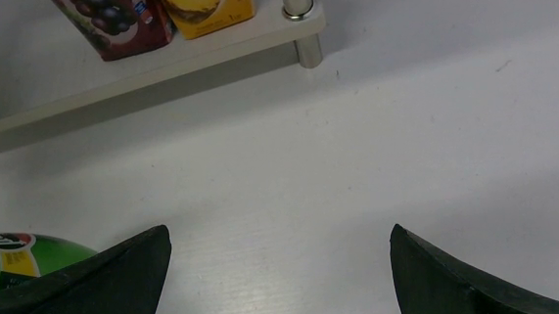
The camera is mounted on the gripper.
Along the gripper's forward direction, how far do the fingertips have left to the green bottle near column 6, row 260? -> about 2.7 cm
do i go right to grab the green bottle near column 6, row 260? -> no
